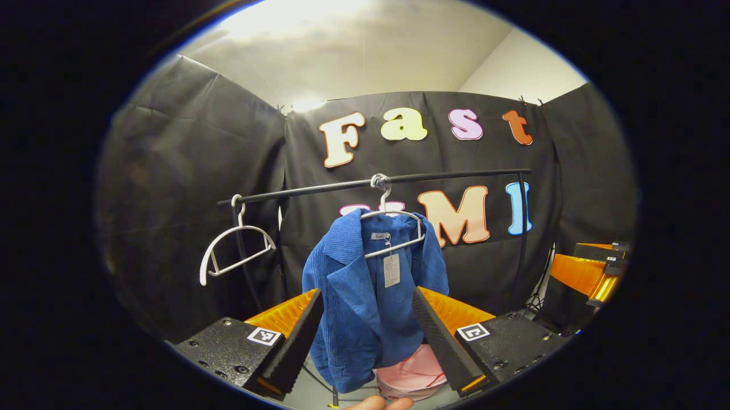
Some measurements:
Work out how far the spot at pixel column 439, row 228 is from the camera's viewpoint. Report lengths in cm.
74.2
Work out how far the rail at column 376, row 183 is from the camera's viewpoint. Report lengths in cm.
36.6
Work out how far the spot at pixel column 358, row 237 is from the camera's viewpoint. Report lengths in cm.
29.0
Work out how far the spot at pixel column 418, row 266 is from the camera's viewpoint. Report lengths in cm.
43.1
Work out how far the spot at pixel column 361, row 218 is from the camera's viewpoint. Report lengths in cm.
33.2
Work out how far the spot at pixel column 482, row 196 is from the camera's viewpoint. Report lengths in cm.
68.4
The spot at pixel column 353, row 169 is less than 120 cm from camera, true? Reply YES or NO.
YES.
